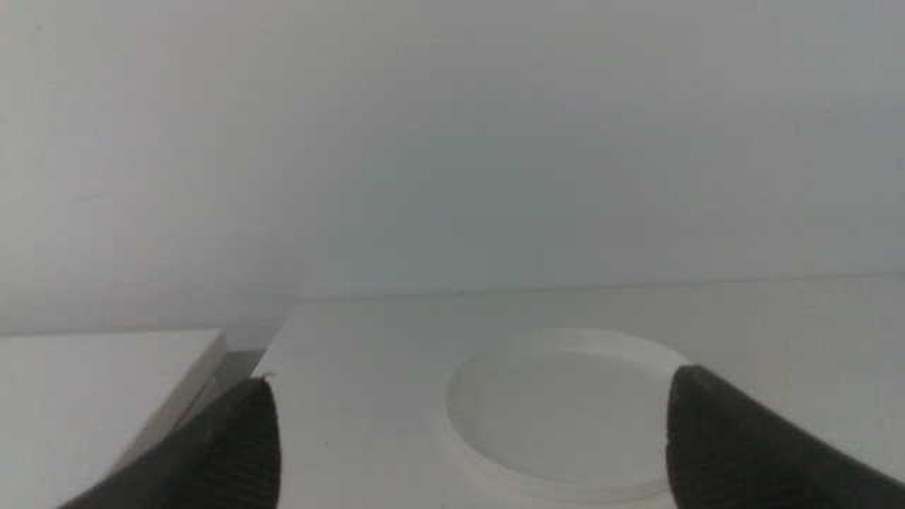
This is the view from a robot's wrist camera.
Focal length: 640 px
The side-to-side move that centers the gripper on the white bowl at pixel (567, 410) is 0.077 metres right.
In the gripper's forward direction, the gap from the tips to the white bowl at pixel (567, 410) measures 0.280 metres.
